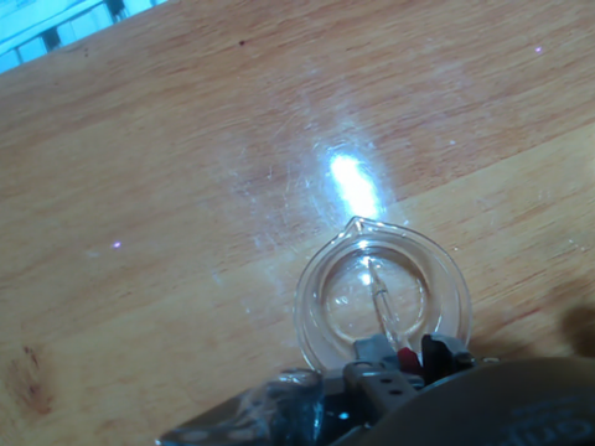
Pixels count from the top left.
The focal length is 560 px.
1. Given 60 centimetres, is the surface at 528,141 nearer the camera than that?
Yes.
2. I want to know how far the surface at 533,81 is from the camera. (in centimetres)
Close to 31.5 centimetres.
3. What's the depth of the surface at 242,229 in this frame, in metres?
I'd say 0.325 metres.
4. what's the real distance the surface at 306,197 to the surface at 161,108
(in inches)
Approximately 4.0 inches.
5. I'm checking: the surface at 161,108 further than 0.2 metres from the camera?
Yes.
